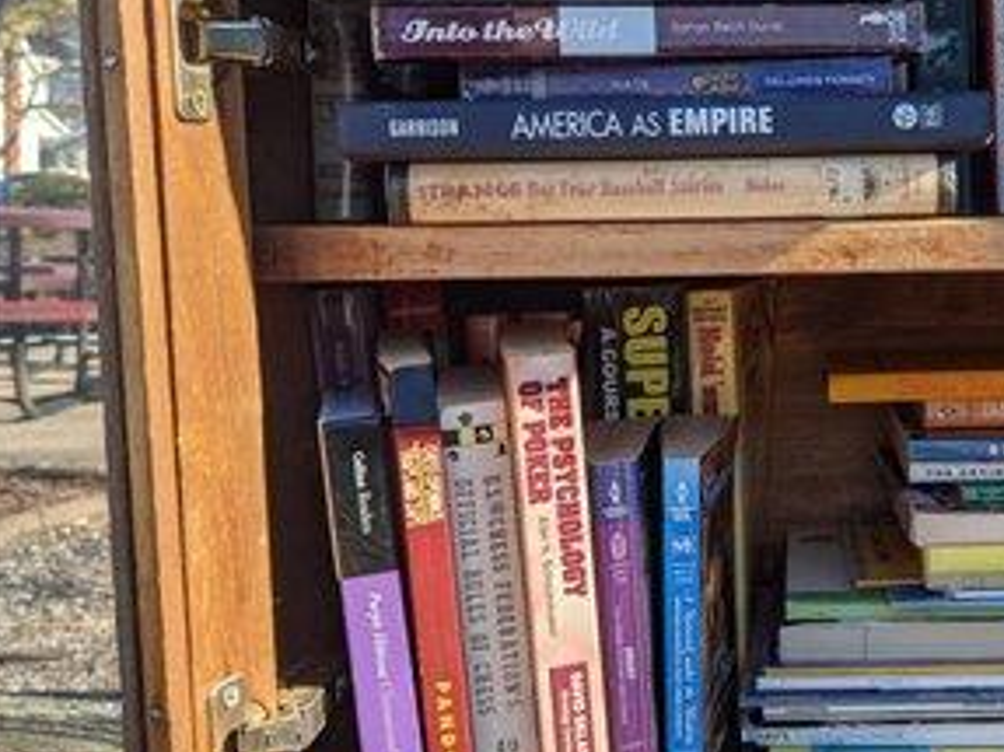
(1) I'm curious how long the book @ (666, 127) is. Tell me briefly.
Solution: About 23.6 cm, I think.
